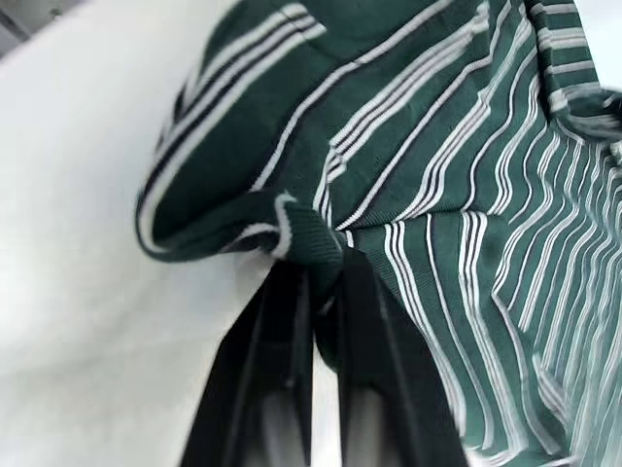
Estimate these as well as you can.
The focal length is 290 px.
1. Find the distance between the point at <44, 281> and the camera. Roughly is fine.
3 inches.
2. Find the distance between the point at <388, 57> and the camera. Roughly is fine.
5 inches.
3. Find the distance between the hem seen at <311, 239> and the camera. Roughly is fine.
3 inches.
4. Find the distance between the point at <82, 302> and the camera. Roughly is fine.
3 inches.
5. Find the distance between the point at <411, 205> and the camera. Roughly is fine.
5 inches.
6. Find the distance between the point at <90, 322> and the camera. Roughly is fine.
4 inches.
